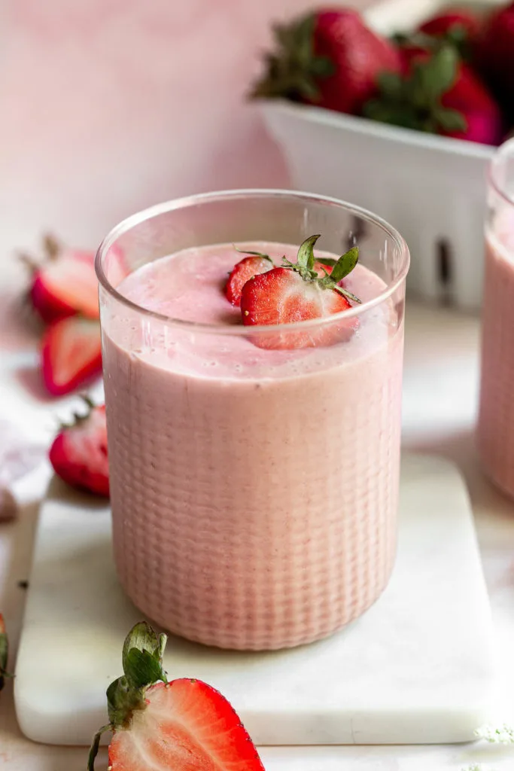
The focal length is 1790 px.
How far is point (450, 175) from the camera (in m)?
0.625
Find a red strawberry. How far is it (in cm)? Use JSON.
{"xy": [327, 60], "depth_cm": 64.5}
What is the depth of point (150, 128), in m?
0.801
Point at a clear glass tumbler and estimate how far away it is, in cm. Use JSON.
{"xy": [253, 434], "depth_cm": 43.8}
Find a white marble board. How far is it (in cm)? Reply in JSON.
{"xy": [292, 687], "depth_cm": 46.2}
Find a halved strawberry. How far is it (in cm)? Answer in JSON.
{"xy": [299, 300], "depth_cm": 44.2}
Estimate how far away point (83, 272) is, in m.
0.659
